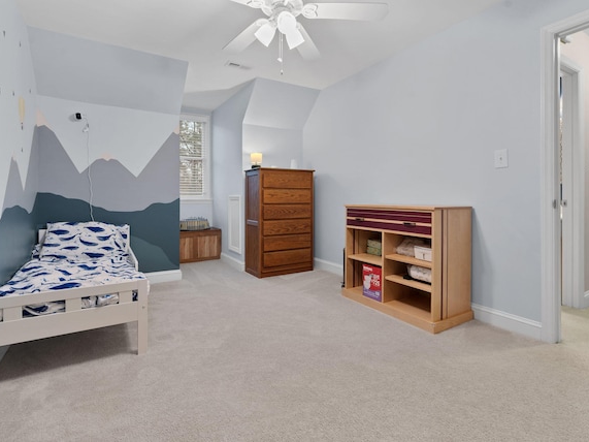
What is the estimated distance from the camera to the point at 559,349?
206cm

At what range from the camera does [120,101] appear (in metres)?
3.41

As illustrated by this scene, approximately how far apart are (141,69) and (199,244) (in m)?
2.49

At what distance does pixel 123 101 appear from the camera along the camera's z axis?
342 centimetres

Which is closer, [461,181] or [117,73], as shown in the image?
[461,181]

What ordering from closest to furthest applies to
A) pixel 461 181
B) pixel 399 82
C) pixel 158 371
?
pixel 158 371 → pixel 461 181 → pixel 399 82

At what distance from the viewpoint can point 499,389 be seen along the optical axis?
1.62 m

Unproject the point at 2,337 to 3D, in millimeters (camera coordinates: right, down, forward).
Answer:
(-1494, 593, 1627)

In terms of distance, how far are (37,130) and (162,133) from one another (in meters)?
1.15

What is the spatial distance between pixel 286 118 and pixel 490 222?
283 centimetres

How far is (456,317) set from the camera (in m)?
2.44

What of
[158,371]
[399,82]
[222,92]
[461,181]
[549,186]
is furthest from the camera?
[222,92]

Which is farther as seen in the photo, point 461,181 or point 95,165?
point 95,165

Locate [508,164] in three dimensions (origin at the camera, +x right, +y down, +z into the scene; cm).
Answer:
(151, -40, 234)

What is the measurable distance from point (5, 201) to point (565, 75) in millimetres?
4358

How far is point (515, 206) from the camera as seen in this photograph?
2.31 meters

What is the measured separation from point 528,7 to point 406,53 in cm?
100

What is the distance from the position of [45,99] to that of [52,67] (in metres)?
0.34

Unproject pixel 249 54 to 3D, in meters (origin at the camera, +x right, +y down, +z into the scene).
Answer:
(-0.45, -1.63, 3.17)

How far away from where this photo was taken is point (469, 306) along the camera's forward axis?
2581 millimetres

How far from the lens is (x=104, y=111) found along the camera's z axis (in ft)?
11.1

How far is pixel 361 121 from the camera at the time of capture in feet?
11.8

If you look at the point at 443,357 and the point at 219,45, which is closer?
the point at 443,357
